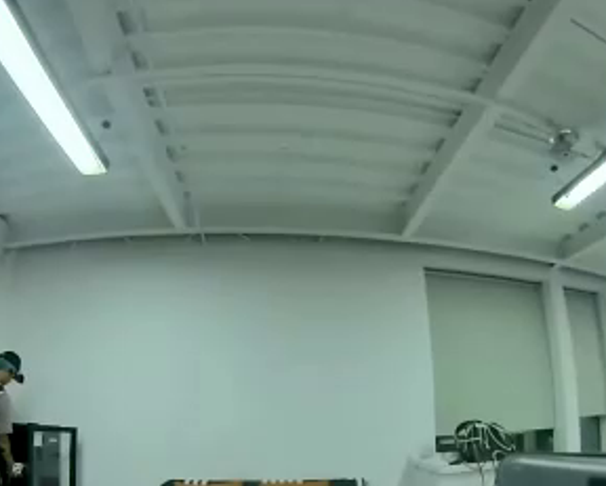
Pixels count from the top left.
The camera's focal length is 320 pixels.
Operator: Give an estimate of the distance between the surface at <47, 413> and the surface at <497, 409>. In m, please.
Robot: It's about 3.87 meters.
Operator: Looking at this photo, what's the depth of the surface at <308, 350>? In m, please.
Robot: Roughly 2.32 meters from the viewpoint.
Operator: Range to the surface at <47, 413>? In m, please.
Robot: 1.90 meters or so.
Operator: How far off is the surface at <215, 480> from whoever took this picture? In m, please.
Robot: 1.77 meters or so.
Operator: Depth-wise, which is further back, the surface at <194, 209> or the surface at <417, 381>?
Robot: My answer is the surface at <194, 209>.
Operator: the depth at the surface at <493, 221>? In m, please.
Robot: It's 2.72 meters away.
